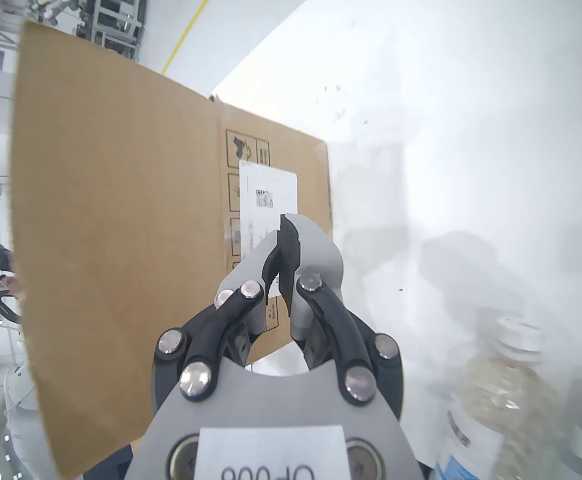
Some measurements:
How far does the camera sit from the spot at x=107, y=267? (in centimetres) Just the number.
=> 12
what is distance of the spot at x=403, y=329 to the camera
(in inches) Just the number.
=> 9
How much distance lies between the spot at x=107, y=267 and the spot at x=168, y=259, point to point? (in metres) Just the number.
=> 0.03
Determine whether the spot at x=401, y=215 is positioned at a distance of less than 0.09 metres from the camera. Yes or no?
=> no
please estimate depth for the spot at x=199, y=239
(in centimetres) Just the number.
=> 16
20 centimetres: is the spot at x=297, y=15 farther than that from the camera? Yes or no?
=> yes
